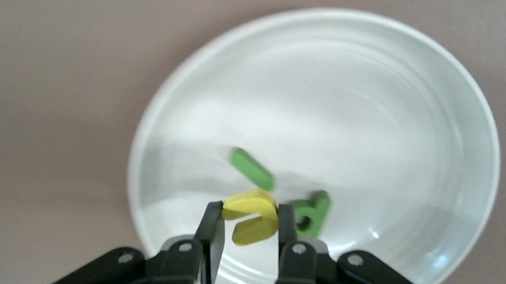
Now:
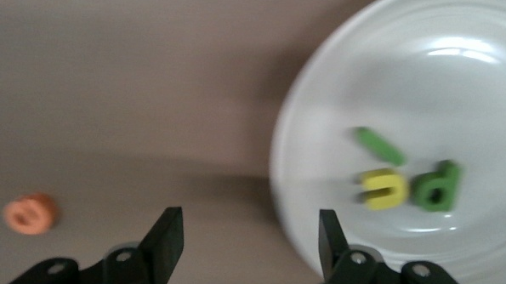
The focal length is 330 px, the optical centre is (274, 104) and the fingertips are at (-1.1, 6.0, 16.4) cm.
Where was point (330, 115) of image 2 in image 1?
[203, 131]
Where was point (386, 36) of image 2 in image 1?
[269, 59]
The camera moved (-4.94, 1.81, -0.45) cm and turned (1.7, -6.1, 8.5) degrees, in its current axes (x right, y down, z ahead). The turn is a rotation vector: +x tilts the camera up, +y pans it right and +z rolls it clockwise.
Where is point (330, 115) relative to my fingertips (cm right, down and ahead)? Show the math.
In image 1: (203, 131)
Lens distortion: small
With the camera's turn undone = (203, 131) rotated by (-1.7, 6.1, -8.5) degrees = (244, 148)
Disparity in x = 244 - 330 = -86 px
Pixels from centre = 244 - 274 = -30 px
Depth = (focal length · move right - pixels from centre · move ahead) / disparity = (330 · (-4.94) - (-30) · (-0.45)) / (-86) = (-1630.2 - 13.5) / (-86) = -1643.7 / (-86) = 19.1 cm
Right of the camera = (x - centre x) · depth / focal length = (330 - 274) · 19.1 / 330 = 3.2 cm
Down from the camera = (y - centre y) · depth / focal length = (115 - 104) · 19.1 / 330 = 0.6 cm
Offset = (right, down, depth) - fingertips = (3.2, 0.6, 19.1) - (-1.1, 6.0, 16.4) = (4.3, -5.4, 2.7) cm
Would the fingertips close on that exact spot? no
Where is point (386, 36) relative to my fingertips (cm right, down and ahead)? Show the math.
In image 1: (269, 59)
Lens distortion: small
With the camera's turn undone = (269, 59) rotated by (-1.7, 6.1, -8.5) degrees = (298, 67)
Disparity in x = 298 - 386 = -88 px
Pixels from centre = 298 - 274 = 24 px
Depth = (focal length · move right - pixels from centre · move ahead) / disparity = (330 · (-4.94) - 24 · (-0.45)) / (-88) = (-1630.2 - (-10.8)) / (-88) = -1619.4 / (-88) = 18.4 cm
Right of the camera = (x - centre x) · depth / focal length = (386 - 274) · 18.4 / 330 = 6.2 cm
Down from the camera = (y - centre y) · depth / focal length = (36 - 104) · 18.4 / 330 = -3.8 cm
Offset = (right, down, depth) - fingertips = (6.2, -3.8, 18.4) - (-1.1, 6.0, 16.4) = (7.3, -9.8, 2.0) cm
Would the fingertips close on that exact spot? no
